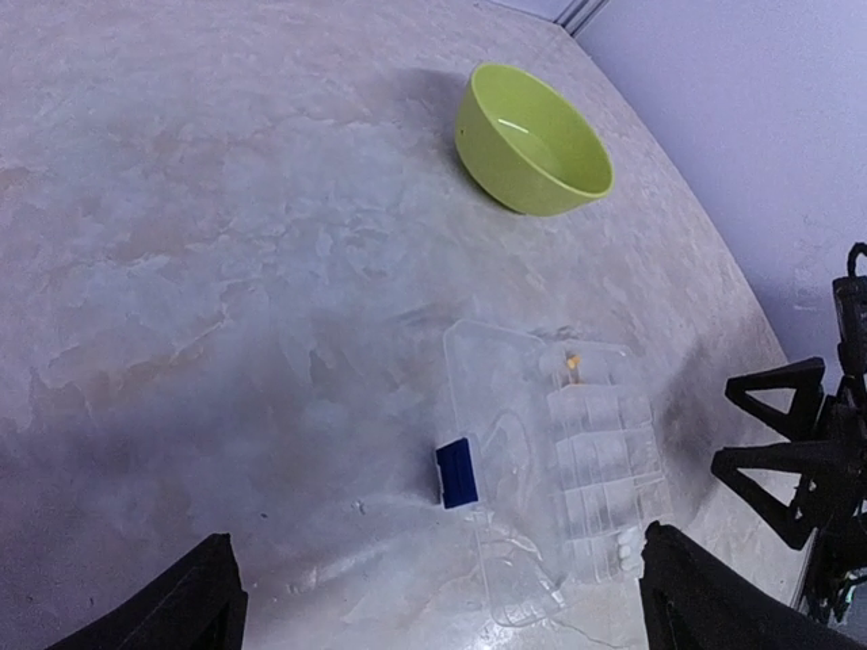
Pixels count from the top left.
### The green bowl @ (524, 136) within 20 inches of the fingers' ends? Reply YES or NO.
YES

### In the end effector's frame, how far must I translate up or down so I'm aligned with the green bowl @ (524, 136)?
up 2.7 inches

